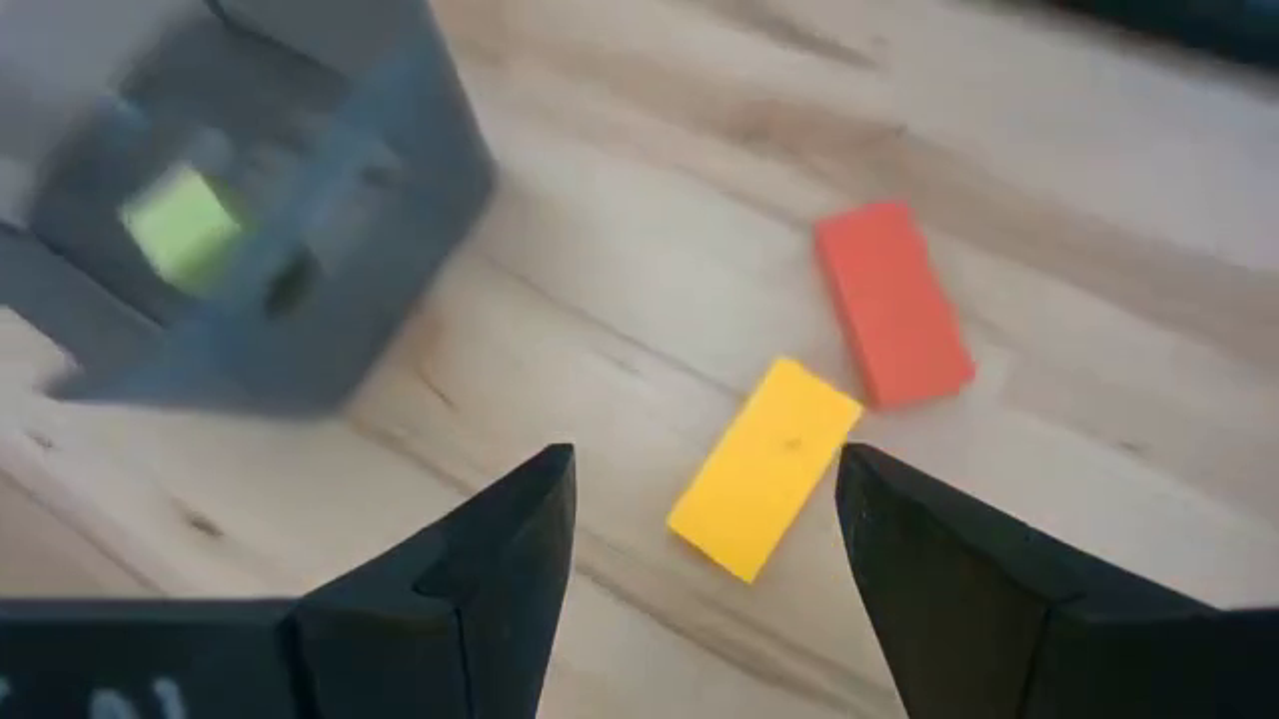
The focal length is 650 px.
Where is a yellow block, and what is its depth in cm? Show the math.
Pixel: (768, 468)
Endpoints: (705, 554), (824, 379)
Apparent span = sqrt((824 - 705)^2 + (554 - 379)^2) = 212 px
Real span ≈ 6.1 cm
Distance = focal length * real span / apparent span = 650 * 6.1 / 212 = 18.7 cm
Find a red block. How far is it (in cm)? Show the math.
Pixel: (896, 302)
Endpoints: (859, 207), (926, 400)
Apparent span = sqrt((926 - 859)^2 + (400 - 207)^2) = 204 px
Real span ≈ 6.3 cm
Distance = focal length * real span / apparent span = 650 * 6.3 / 204 = 20.1 cm
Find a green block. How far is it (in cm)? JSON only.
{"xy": [180, 220], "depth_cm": 21.1}
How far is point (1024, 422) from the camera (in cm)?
18.9
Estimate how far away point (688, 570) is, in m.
0.191
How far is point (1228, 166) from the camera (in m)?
0.200
